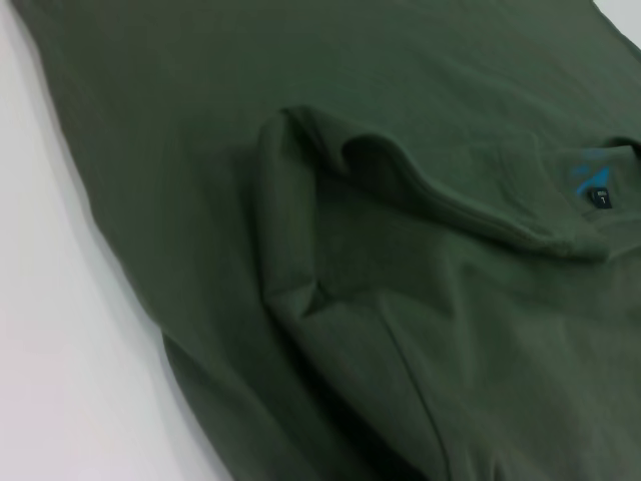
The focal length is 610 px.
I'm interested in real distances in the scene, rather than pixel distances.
dist the point at (341,94) to the point at (122,253): 157 mm
the label at (597,179) depth (from camera): 372 mm
the point at (322,189) observed depth: 273 mm
the point at (433,256) camera range: 268 mm
spatial distance the point at (433,256) to the label at (597,179): 165 mm
the point at (436,298) camera distance: 259 mm
